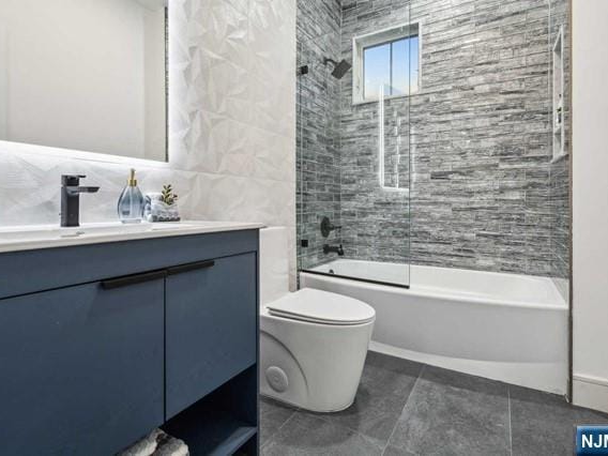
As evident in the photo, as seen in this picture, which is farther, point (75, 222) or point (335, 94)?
point (335, 94)

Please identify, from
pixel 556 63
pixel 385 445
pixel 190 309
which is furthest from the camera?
pixel 556 63

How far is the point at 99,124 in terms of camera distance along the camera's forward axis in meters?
1.31

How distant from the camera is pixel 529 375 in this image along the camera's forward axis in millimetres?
1890

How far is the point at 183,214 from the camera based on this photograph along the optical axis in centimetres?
161

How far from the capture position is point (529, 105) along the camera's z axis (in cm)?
253

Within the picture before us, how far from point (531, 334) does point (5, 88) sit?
8.02 feet

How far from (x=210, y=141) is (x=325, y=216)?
4.40 feet

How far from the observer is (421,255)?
116 inches

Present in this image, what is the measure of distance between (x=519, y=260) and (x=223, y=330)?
2351 mm

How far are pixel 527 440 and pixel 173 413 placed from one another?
1423 millimetres

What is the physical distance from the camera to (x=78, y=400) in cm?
74

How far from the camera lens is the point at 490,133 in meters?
2.66

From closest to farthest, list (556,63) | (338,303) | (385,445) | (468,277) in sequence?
(385,445)
(338,303)
(556,63)
(468,277)

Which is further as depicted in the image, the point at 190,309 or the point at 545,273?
the point at 545,273

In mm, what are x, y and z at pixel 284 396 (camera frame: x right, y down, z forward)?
(-99, 835, 1736)

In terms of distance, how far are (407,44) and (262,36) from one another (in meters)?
1.26

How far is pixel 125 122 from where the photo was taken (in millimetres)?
1414

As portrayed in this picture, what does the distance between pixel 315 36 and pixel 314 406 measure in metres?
2.57

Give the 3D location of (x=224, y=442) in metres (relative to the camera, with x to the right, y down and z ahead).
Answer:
(-0.28, 0.74, 1.21)

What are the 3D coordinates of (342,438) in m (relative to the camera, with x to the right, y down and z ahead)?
(0.16, 0.88, 1.48)

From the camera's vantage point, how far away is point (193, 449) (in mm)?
1192

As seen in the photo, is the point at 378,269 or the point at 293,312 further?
the point at 378,269
